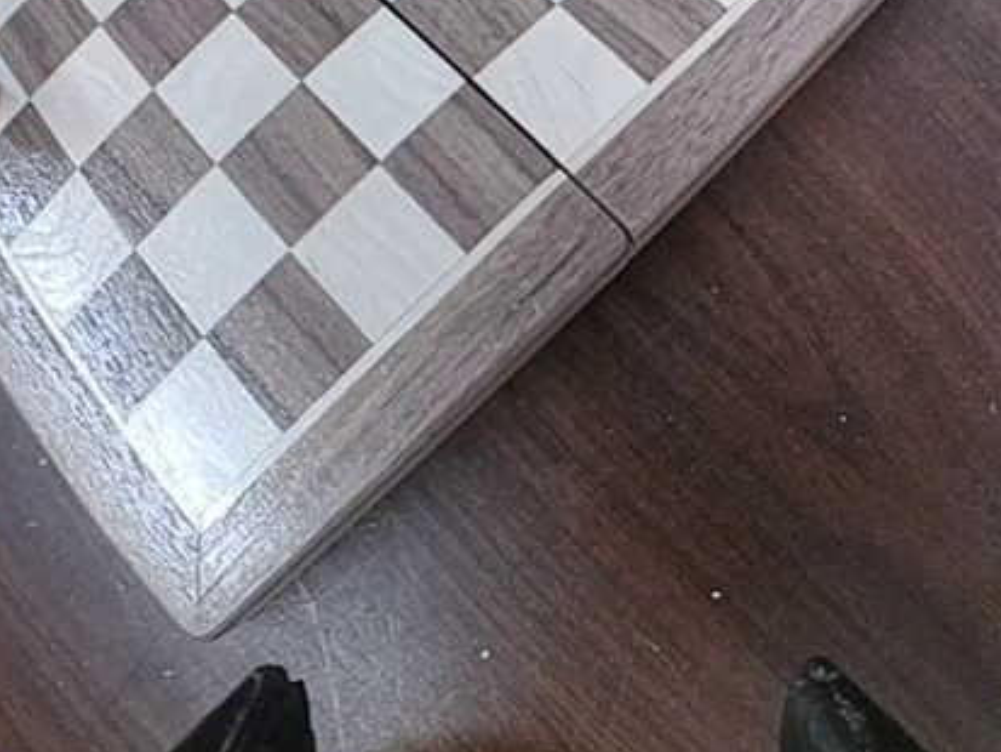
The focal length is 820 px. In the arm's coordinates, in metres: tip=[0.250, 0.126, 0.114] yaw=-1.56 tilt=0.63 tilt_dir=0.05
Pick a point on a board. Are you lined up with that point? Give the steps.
Board: at (330, 134)
Spot straight below the gripper: (552, 580)
Offset right in the image ≈ -0.051 m
Offset up in the image ≈ 0.107 m
Image right, in the arm's axes = (cos(yaw), sin(yaw)) = (cos(-1.56), sin(-1.56)) = (0.011, -1.000)
Image up, in the arm's axes = (-sin(yaw), cos(yaw)) = (1.000, 0.011)
Move = offset right · image right + offset up · image up = -0.051 · (0.011, -1.000) + 0.107 · (1.000, 0.011) = (0.106, 0.052) m
Goal = tip + move = (0.250, 0.126) + (0.106, 0.052) = (0.356, 0.178) m
Length of the move = √(0.106² + 0.052²) = 0.118 m
Lined up (within 0.02 m)? 0.118 ≥ 0.02, so no
